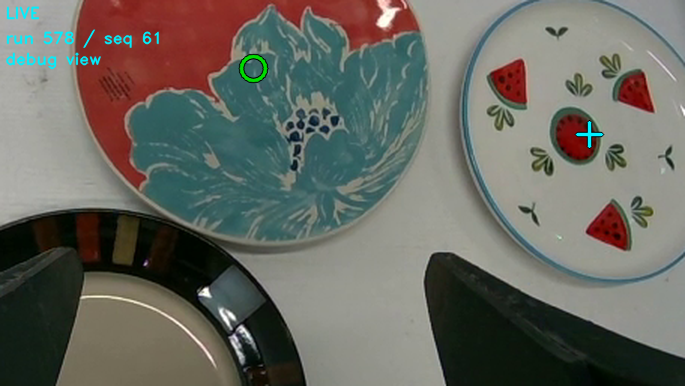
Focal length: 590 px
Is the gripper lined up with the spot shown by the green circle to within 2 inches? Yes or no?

no

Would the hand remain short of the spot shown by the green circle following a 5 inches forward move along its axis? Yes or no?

yes

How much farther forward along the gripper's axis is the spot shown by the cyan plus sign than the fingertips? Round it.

approximately 8 inches

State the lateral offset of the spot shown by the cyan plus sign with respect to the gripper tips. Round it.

right 9 inches

